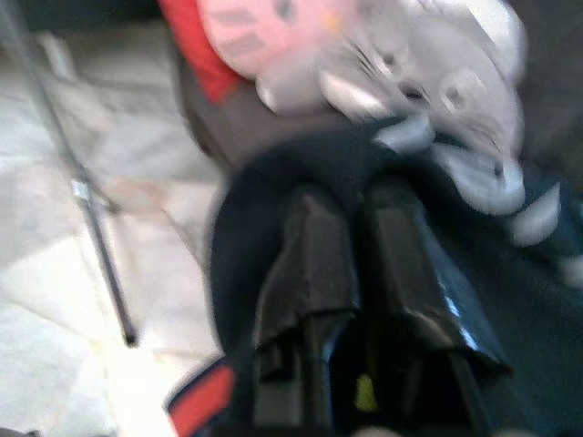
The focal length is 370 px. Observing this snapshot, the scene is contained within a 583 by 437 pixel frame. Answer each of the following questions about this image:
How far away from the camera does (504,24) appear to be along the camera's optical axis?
0.610 m

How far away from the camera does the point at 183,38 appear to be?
756 mm

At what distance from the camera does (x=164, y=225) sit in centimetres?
100.6

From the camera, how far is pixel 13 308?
0.826 meters

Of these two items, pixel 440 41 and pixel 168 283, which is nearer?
pixel 440 41

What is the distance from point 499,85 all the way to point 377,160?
587 mm

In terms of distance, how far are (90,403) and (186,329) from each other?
0.742ft

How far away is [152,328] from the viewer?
32.99 inches

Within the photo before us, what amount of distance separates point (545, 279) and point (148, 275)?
93.2 centimetres

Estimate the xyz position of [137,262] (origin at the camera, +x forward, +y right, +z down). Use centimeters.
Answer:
(92.7, -39.0, 12.7)

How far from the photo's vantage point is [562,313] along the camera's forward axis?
84mm

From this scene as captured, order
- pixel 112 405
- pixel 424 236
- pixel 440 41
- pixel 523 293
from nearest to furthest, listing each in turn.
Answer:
pixel 424 236 < pixel 523 293 < pixel 440 41 < pixel 112 405

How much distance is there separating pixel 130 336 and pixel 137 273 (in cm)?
16.2

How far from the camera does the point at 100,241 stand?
2.333ft

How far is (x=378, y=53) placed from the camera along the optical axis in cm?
59.7

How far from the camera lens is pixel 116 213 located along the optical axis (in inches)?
39.57

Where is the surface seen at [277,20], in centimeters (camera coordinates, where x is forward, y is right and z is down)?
(64.6, -2.7, -33.3)

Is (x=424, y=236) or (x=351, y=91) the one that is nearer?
(x=424, y=236)

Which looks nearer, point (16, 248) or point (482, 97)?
point (482, 97)

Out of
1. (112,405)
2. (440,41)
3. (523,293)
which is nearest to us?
(523,293)

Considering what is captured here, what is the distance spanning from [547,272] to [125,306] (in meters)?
0.826

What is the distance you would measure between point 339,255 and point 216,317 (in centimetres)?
5.8

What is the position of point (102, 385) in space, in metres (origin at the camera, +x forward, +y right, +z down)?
(0.759, -0.393, 0.358)
